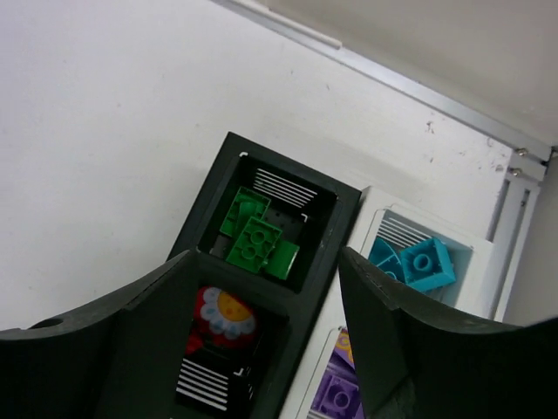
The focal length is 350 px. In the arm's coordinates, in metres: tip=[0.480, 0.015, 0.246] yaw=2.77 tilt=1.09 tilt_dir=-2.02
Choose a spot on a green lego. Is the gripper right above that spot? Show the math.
Green lego: at (250, 250)
Where the gripper would land: (250, 271)
Error right in the image: about 0.000 m
Error up in the image: about 0.018 m
Image right, in the arm's axes = (cos(yaw), sin(yaw)) = (cos(2.77), sin(2.77)) = (-0.932, 0.363)
Image up, in the arm's axes = (-sin(yaw), cos(yaw)) = (-0.363, -0.932)
Move = error right * image right + error up * image up = 0.000 * (-0.932, 0.363) + 0.018 * (-0.363, -0.932) = (-0.007, -0.017) m
New position = tip + move = (0.480, 0.015) + (-0.007, -0.017) = (0.473, -0.002) m
Length of the move = sqrt((-0.007)^2 + (-0.017)^2) = 0.018 m
Lined up (within 0.02 m)? 0.018 < 0.02, so yes
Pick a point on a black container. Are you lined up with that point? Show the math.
Black container: at (315, 209)
Where the gripper would land: (250, 271)
Error right in the image: about 0.056 m
Error up in the image: about 0.054 m
Image right, in the arm's axes = (cos(yaw), sin(yaw)) = (cos(2.77), sin(2.77)) = (-0.932, 0.363)
Image up, in the arm's axes = (-sin(yaw), cos(yaw)) = (-0.363, -0.932)
Move = error right * image right + error up * image up = 0.056 * (-0.932, 0.363) + 0.054 * (-0.363, -0.932) = (-0.072, -0.030) m
New position = tip + move = (0.480, 0.015) + (-0.072, -0.030) = (0.408, -0.015) m
Length of the move = sqrt((-0.072)^2 + (-0.030)^2) = 0.078 m
Lined up (within 0.02 m)? 0.078 >= 0.02, so no
